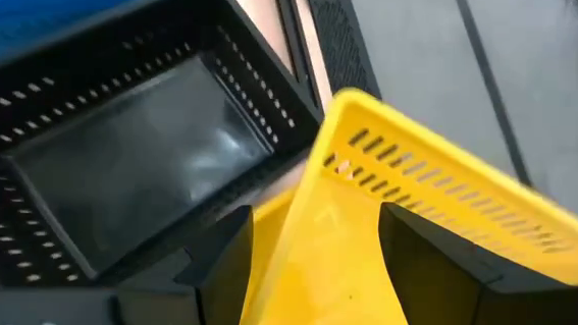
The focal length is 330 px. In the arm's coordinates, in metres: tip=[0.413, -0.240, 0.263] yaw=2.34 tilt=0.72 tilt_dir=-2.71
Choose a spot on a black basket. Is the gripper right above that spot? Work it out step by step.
Black basket: pixel (133, 125)
Where the gripper would land: (249, 242)
Offset right in the picture: about -0.081 m
Offset up in the picture: about 0.072 m
Picture right, in the arm's axes = (cos(yaw), sin(yaw)) = (cos(2.34), sin(2.34)) = (-0.696, 0.718)
Picture up, in the arm's axes = (-sin(yaw), cos(yaw)) = (-0.718, -0.696)
Move = offset right * picture right + offset up * picture up = -0.081 * (-0.696, 0.718) + 0.072 * (-0.718, -0.696) = (0.005, -0.108) m
New position = tip + move = (0.413, -0.240) + (0.005, -0.108) = (0.418, -0.348) m
Length of the move = sqrt(0.005^2 + (-0.108)^2) = 0.108 m
Lined up (within 0.02 m)? 0.108 >= 0.02, so no
